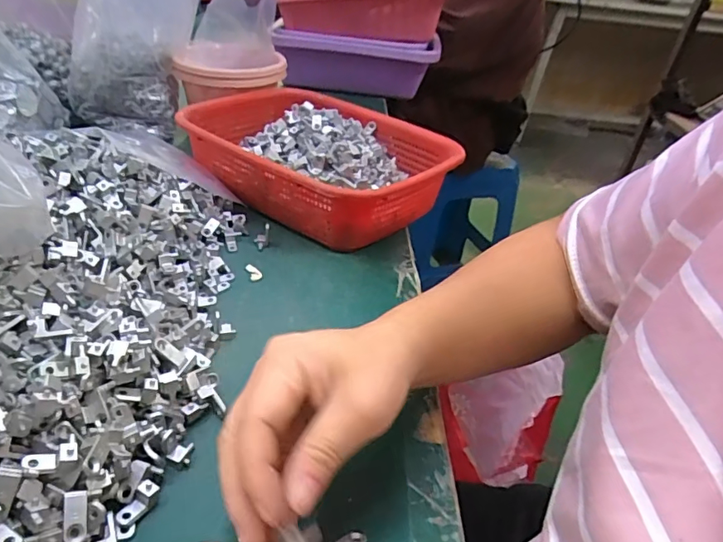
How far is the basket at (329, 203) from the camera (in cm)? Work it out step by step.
Edge pixels: (176, 112), (433, 205)
Real size: about 30.3 cm
Size in pixels = sqrt((433 - 176)^2 + (205 - 112)^2) = 273 px
Focal length: about 510 px
Depth = focal length * real size / size in pixels = 510 * 30.3 / 273 = 56.6 cm
